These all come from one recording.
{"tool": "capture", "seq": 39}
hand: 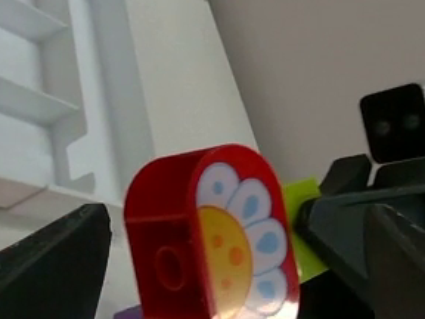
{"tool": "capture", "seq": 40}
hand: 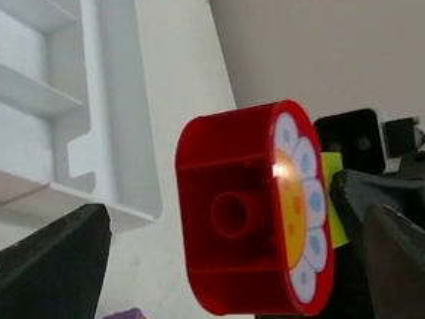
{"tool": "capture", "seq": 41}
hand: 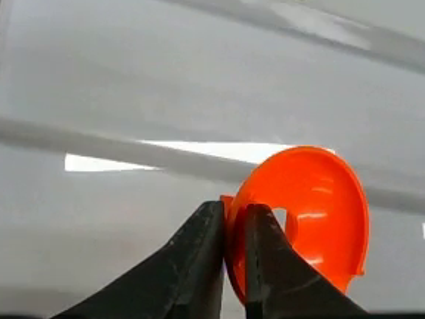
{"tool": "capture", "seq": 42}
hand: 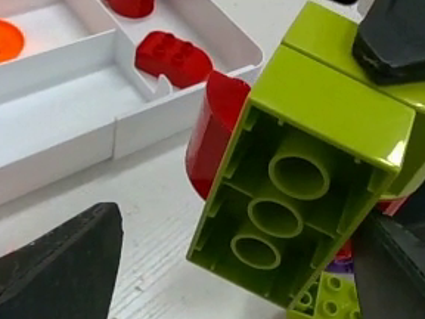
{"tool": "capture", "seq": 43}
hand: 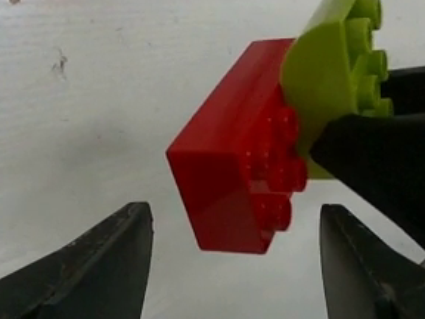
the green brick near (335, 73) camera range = 0.142 meters.
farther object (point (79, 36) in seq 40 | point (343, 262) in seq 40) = Point (79, 36) in seq 40.
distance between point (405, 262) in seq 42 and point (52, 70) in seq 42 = 0.360 meters.
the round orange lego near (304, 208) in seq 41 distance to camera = 0.160 meters.
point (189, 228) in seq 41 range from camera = 0.124 meters.
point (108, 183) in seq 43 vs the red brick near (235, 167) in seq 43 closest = The red brick near (235, 167) in seq 43.
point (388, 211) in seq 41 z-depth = 0.303 meters.
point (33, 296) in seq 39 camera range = 0.100 meters.
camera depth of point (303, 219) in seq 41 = 0.159 meters.
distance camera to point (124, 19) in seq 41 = 0.268 meters.
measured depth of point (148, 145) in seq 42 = 0.409 meters.
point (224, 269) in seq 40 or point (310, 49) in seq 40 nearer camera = Point (224, 269) in seq 40.
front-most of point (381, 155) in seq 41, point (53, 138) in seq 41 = Point (53, 138) in seq 41.
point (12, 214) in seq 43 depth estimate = 0.196 meters.
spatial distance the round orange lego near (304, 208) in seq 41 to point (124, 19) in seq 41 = 0.149 meters.
